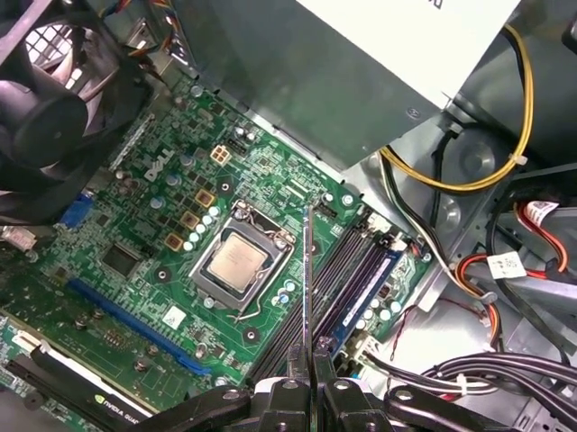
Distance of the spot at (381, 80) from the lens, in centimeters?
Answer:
Around 12.7cm.
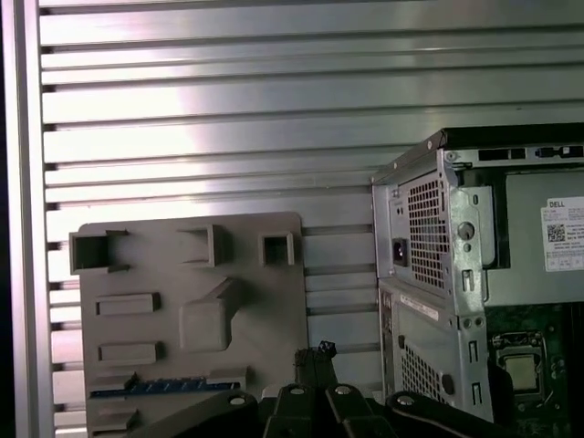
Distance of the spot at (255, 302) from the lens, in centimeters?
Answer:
Around 35.2cm.
